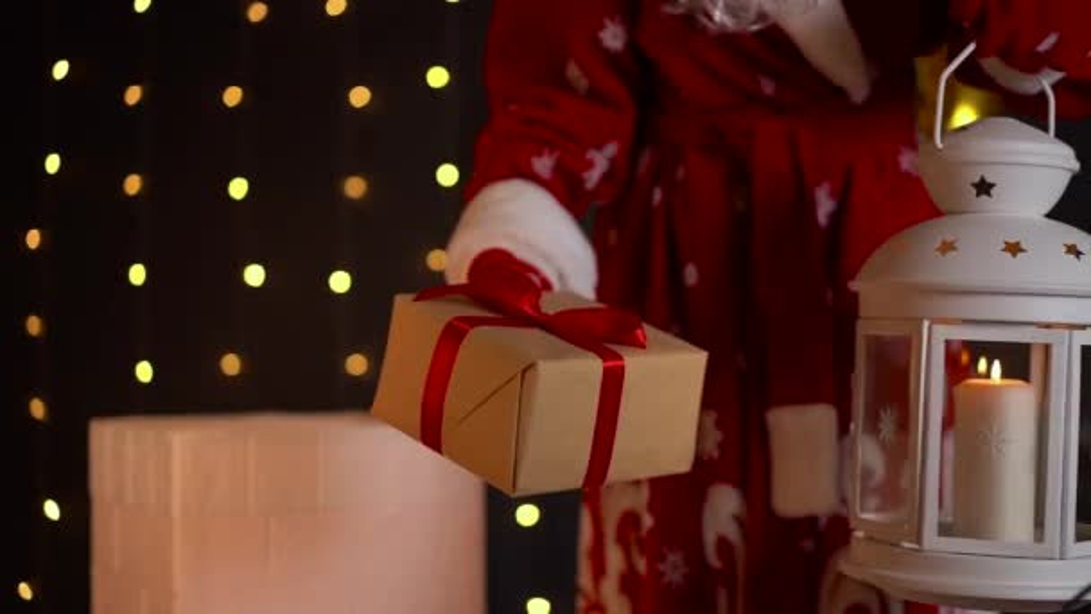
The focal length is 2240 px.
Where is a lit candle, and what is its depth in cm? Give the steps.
Pixel: (994, 458)
Edges: (994, 361), (994, 539)
Apparent size = 539 − 361 = 178 px
Actual size ≈ 12.8 cm
Depth = focal length × actual size / apparent size = 2240 × 12.8 / 178 = 161.1 cm
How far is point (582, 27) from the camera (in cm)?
191.2
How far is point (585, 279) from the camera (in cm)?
190.6
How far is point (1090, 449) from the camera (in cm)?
171.4
